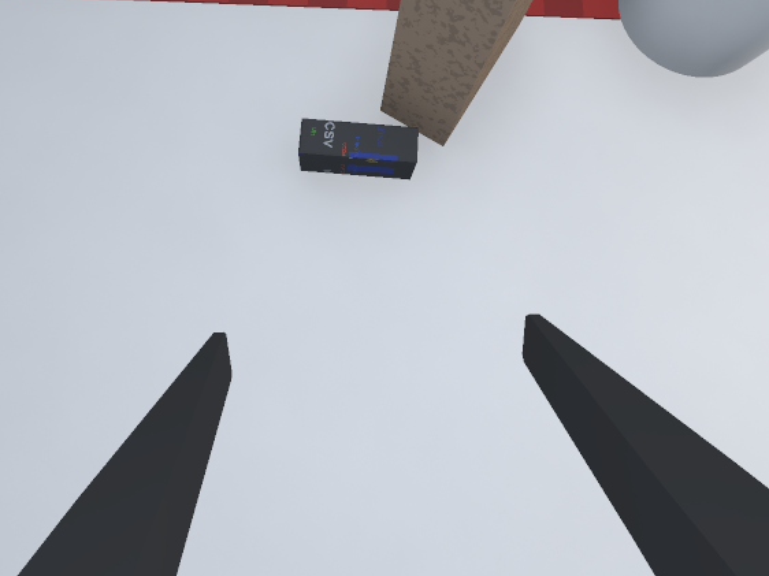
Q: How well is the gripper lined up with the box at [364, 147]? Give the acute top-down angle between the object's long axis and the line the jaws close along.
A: 8 deg
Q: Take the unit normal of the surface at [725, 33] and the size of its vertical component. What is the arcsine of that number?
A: 3 deg
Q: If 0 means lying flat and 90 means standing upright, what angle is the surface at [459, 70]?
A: 90 deg
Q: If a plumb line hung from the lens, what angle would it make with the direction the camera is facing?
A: 11 deg
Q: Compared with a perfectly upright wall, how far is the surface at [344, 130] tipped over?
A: 89 deg
